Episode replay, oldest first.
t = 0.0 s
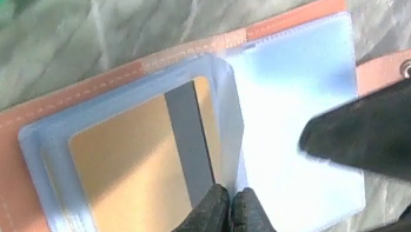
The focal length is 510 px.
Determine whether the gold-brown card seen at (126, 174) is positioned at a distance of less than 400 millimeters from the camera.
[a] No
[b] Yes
b
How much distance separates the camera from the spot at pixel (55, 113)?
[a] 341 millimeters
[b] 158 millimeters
b
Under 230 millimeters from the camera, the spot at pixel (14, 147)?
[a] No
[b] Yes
b
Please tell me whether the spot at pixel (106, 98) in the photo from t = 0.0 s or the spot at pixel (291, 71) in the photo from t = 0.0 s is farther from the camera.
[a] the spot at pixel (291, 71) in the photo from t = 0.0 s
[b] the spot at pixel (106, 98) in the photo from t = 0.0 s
a
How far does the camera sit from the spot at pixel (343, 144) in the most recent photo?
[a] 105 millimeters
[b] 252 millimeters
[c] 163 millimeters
c
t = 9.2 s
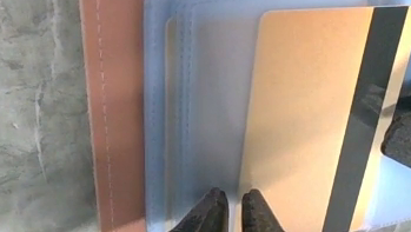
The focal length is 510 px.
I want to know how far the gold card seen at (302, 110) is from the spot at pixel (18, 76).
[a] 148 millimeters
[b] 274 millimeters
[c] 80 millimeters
c
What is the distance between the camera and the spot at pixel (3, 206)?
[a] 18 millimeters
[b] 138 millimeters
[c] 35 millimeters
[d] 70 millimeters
b
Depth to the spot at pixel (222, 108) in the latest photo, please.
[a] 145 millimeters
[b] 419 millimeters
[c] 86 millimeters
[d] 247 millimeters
a
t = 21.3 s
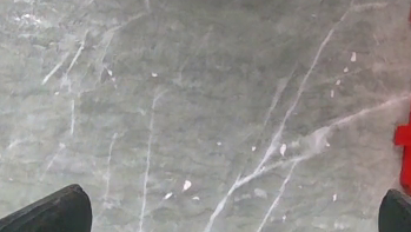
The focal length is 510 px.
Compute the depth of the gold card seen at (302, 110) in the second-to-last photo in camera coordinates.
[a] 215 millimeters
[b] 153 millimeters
b
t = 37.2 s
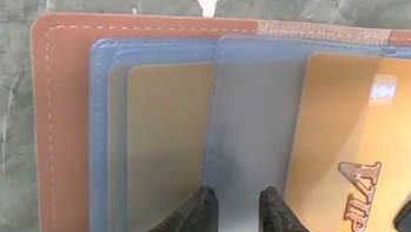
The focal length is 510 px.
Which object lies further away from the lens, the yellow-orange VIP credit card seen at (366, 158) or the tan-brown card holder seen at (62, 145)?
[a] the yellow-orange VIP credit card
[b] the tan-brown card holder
a
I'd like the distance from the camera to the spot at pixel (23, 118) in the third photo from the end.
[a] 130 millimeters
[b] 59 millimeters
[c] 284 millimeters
a
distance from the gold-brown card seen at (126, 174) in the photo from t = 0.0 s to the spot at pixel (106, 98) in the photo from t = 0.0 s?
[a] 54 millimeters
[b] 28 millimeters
b
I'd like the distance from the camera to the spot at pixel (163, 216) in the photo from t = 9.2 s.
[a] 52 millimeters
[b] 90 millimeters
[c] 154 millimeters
c
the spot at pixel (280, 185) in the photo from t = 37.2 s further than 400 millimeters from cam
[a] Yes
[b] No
b
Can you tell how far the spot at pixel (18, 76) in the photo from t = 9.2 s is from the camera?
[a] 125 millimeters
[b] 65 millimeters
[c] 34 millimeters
a
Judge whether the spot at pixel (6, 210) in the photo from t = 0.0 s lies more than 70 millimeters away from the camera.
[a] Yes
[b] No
a
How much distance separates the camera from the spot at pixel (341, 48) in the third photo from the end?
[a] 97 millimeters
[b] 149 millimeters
b
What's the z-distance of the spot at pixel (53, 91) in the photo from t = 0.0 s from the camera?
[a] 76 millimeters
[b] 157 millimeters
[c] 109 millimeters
b
